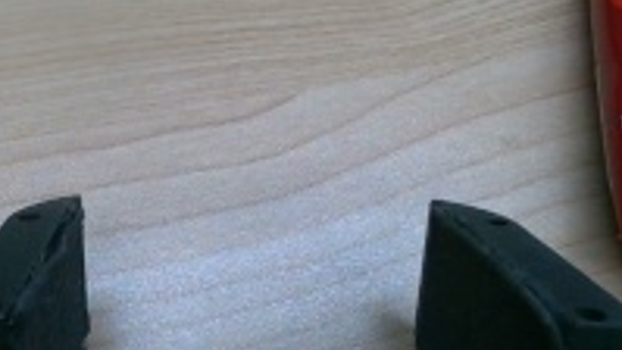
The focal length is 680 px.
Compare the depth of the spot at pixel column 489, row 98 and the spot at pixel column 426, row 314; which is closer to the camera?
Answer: spot at pixel column 426, row 314
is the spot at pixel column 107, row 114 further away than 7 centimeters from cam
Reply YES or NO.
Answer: YES.
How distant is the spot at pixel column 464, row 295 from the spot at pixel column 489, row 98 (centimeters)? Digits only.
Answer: 6.8
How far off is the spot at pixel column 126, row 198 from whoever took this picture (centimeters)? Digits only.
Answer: 11.7
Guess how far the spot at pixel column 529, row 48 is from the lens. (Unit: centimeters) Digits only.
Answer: 15.2
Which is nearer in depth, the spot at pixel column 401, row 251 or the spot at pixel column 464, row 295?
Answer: spot at pixel column 464, row 295
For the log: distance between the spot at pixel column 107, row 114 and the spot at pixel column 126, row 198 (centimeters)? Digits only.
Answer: 1.9
